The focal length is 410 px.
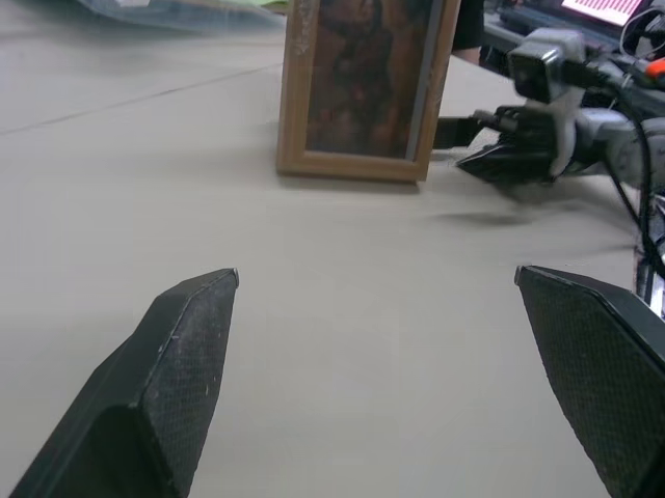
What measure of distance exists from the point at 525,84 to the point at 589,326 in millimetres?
275

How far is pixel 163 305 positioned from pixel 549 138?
332 millimetres

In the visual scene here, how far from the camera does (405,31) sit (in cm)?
29.0

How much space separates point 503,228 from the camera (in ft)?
0.999

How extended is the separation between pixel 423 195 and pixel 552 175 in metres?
0.112

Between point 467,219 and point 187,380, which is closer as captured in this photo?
point 187,380

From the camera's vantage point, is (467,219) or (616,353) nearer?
(616,353)

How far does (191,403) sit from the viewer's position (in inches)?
2.76

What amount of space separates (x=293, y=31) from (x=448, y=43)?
112 millimetres

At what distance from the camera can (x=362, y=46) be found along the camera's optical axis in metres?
0.287

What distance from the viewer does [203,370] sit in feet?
0.250

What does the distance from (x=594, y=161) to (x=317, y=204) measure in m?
0.238

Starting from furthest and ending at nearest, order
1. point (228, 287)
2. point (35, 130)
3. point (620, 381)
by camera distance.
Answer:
point (35, 130)
point (228, 287)
point (620, 381)

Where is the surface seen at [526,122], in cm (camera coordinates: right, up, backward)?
(15.6, 10.3, -32.7)

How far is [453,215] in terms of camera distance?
30.3 centimetres

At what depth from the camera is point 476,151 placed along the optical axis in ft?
1.224

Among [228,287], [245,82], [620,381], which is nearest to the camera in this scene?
[620,381]

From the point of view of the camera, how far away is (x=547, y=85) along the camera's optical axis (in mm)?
282

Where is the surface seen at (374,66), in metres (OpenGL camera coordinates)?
(0.030, 0.133, -0.294)

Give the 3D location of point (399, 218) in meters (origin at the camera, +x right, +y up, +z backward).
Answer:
(0.047, 0.023, -0.286)

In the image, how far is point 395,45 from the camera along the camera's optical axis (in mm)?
292

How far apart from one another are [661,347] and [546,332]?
2.6 centimetres
